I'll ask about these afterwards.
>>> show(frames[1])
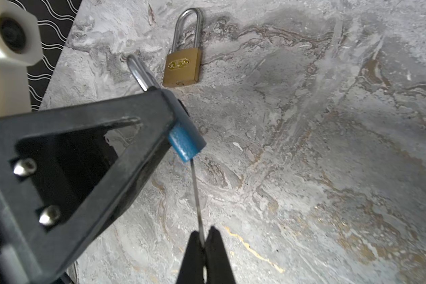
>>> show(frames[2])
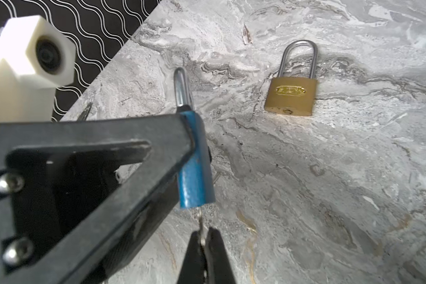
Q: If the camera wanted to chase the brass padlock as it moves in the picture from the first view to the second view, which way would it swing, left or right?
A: right
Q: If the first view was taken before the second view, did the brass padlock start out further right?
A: no
